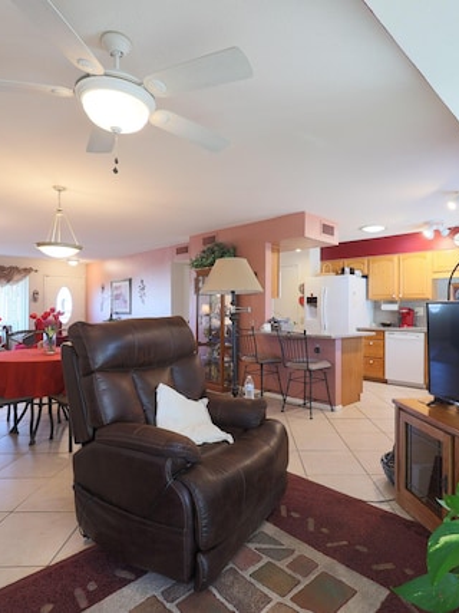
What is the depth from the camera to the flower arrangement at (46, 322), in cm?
359.0
